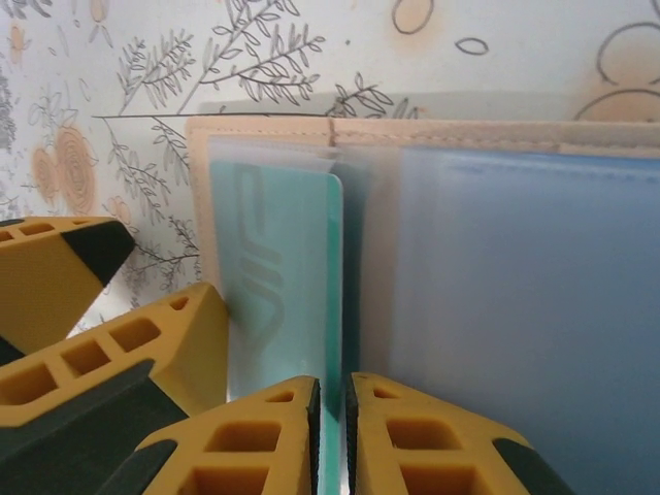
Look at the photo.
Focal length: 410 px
Tell me which of the spot at 154,210 and the teal credit card at pixel 278,278 is more distant from the lens. That's the spot at 154,210.
The tan card holder at pixel 433,135 is how far from the camera? The depth is 8.1 centimetres.
Which is the far one, the spot at 463,44 or the spot at 65,141? The spot at 65,141 sits farther back.
How far is the spot at 515,327 from me, looking through this camera? Around 7.7 centimetres.
